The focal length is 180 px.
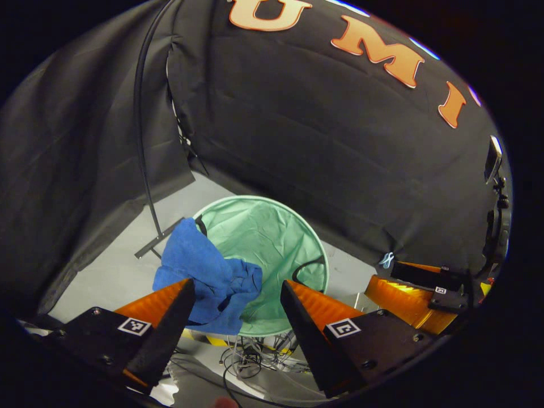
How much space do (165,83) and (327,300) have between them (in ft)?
3.208

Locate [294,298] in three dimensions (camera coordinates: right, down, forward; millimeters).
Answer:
(20, 80, 119)

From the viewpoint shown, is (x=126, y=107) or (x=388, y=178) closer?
(x=126, y=107)

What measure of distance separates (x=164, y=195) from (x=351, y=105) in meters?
1.033

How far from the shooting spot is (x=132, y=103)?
47.1cm

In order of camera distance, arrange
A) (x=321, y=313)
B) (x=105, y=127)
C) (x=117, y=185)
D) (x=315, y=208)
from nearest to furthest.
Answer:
(x=321, y=313) < (x=105, y=127) < (x=117, y=185) < (x=315, y=208)

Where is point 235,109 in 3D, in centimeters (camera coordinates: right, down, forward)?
(-14.4, -47.6, 69.1)

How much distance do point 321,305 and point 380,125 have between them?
741 mm

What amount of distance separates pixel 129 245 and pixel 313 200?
97.4 cm

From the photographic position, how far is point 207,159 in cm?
94.9

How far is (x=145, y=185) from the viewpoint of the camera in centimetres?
43.7

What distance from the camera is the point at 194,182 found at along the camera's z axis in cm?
99.5

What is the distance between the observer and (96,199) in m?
0.526

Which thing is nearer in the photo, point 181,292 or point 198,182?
point 181,292

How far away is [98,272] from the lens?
0.510 m

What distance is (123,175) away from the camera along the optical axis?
617 millimetres

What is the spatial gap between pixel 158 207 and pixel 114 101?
66.5 cm

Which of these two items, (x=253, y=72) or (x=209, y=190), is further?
(x=209, y=190)

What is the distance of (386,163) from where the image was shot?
65.8 centimetres

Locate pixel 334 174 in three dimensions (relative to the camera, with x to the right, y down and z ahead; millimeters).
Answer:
(290, -149, 787)

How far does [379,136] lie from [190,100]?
877mm

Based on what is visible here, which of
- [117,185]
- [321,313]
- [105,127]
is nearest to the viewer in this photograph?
[321,313]

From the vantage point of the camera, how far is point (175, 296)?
10.1 centimetres
